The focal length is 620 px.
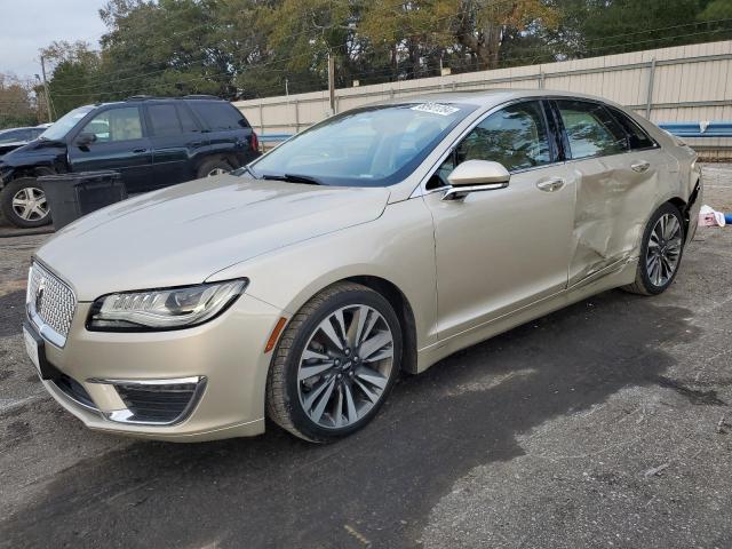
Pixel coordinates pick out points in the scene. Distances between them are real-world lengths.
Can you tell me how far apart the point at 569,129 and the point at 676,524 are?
8.38ft

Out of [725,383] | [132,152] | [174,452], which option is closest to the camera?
[174,452]

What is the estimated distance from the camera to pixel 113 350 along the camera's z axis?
243cm

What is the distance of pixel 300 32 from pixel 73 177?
112 ft

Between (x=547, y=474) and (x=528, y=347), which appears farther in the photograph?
(x=528, y=347)

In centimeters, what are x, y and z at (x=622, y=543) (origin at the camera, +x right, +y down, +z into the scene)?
(93, 97, 223)

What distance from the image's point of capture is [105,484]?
2.66 meters

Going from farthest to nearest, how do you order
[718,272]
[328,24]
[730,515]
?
[328,24], [718,272], [730,515]

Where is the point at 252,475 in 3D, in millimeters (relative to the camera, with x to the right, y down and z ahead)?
(-498, 879, 2697)

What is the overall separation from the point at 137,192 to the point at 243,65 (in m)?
45.4

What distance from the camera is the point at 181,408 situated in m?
2.47

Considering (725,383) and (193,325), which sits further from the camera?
(725,383)

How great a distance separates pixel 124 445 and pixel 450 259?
1.86 m

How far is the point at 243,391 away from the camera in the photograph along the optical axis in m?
2.52

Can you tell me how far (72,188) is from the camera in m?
6.57

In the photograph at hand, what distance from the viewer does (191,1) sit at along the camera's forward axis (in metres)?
55.0

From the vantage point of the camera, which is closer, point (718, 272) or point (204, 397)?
point (204, 397)

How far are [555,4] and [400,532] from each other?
33.6 meters

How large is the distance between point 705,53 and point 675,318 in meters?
13.4

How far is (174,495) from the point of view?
258 cm

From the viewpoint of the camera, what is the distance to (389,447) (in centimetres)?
288

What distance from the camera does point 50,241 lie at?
3.16 meters

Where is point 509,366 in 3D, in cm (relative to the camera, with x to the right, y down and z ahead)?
(87, 56, 372)
